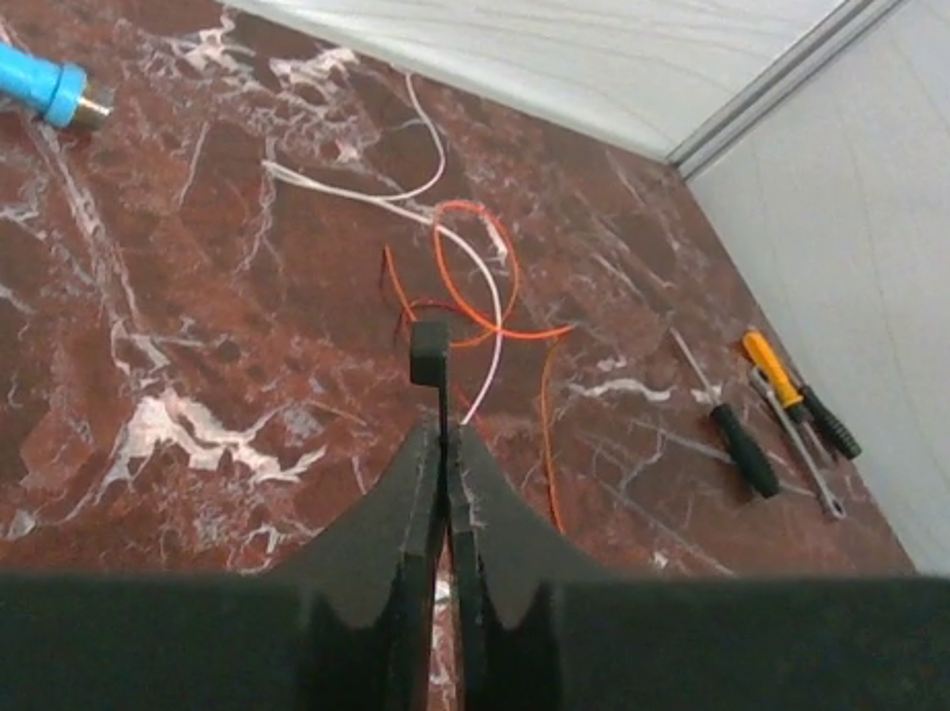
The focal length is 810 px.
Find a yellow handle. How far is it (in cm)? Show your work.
Pixel: (761, 353)
Edge pixels: (747, 331), (795, 403)
Apparent size = sqrt((795 - 747)^2 + (403 - 331)^2) = 87 px
Physical size ≈ 7.3 cm
Depth = focal length * physical size / apparent size = 810 * 7.3 / 87 = 68.0 cm
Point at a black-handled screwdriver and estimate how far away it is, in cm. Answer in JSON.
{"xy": [747, 456], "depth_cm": 57.1}
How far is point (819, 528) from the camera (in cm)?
60.4
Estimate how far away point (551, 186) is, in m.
0.640
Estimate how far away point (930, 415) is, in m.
0.727
